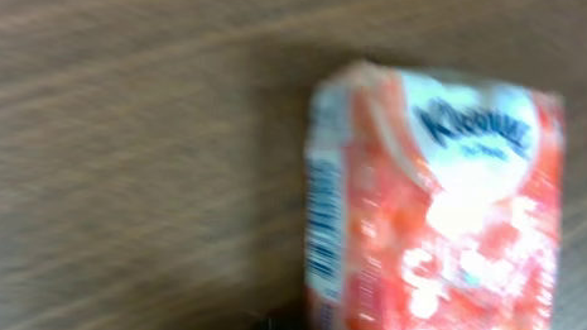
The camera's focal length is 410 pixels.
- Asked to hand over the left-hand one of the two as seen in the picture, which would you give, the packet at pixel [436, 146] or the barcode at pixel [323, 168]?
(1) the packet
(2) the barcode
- (2) the barcode
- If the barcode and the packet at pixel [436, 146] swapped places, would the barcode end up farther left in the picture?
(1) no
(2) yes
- (1) no
